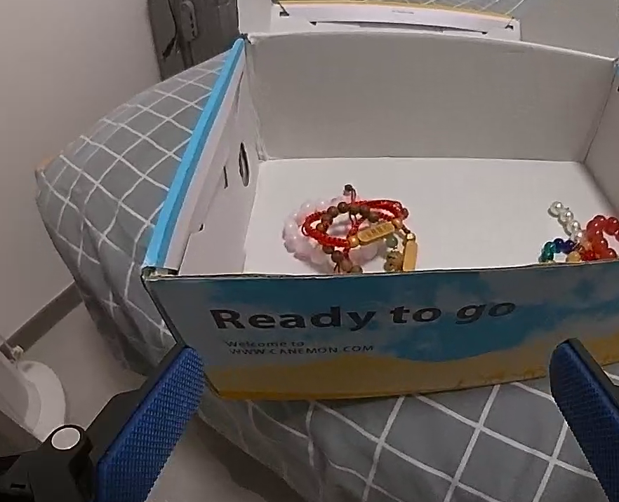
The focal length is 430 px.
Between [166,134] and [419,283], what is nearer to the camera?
[419,283]

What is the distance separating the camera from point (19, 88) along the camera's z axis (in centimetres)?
67.2

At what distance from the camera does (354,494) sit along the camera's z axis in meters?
0.25

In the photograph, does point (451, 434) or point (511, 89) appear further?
point (511, 89)

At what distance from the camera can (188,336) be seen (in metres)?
0.18

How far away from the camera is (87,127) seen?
83.4 cm

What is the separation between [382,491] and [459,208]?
221mm

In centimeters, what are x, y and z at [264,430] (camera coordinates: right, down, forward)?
(-3.4, 12.5, 28.5)

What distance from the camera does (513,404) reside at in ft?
0.72

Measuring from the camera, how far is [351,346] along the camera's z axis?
0.610 ft

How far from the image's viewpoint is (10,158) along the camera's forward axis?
0.72 meters

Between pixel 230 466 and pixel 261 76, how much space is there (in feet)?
2.28

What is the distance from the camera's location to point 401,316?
0.17 metres

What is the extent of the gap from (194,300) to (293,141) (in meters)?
0.24

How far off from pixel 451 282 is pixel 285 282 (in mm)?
60

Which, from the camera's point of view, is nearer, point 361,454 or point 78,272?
point 361,454

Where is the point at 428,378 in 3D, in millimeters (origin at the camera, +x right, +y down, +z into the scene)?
(61, 68, 215)

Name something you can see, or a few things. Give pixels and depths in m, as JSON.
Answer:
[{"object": "open cardboard box", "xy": [449, 325], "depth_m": 0.175}]
